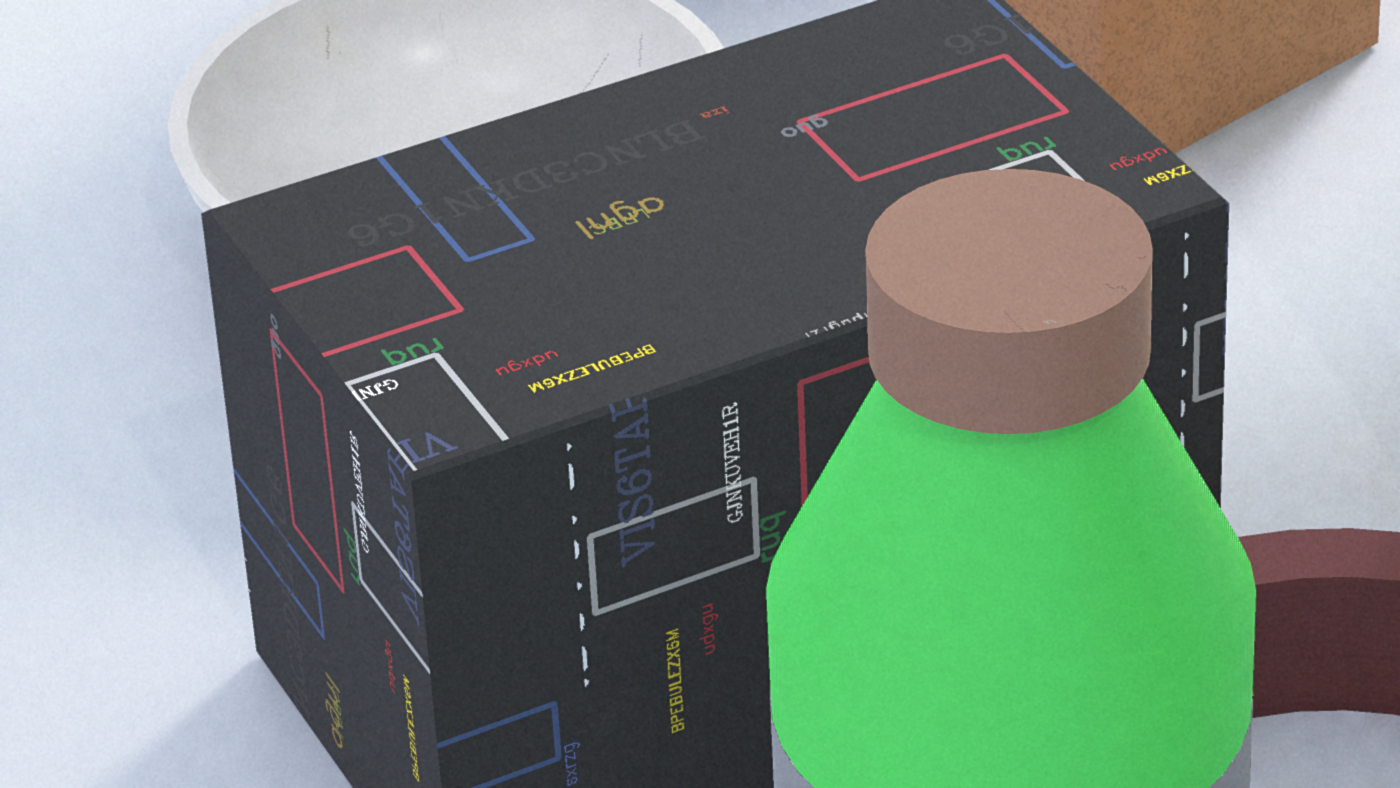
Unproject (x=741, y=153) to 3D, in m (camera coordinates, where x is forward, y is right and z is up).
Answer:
(0.650, 0.006, 0.033)

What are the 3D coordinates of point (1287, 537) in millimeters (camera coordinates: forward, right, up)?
(664, 81, -20)

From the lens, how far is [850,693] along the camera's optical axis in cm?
51.4

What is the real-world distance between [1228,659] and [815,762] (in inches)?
1.83

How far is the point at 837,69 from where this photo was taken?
66.6 centimetres

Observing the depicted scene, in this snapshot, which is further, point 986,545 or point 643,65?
point 643,65

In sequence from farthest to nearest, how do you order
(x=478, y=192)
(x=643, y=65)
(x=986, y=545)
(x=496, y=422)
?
(x=643, y=65) → (x=478, y=192) → (x=496, y=422) → (x=986, y=545)

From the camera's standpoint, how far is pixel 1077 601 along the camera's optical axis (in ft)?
1.659

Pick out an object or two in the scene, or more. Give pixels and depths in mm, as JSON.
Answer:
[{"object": "bottle", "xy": [1010, 524], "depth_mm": 503}]

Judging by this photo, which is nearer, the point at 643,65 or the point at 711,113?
the point at 711,113

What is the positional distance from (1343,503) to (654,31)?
5.80 inches

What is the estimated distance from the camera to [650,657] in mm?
631

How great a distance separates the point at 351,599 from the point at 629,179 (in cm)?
6.8

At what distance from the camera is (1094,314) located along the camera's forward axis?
49.3 cm

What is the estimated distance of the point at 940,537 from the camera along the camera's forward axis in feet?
1.659

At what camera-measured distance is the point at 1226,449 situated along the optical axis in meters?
0.720

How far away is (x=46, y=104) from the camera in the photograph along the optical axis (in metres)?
0.811
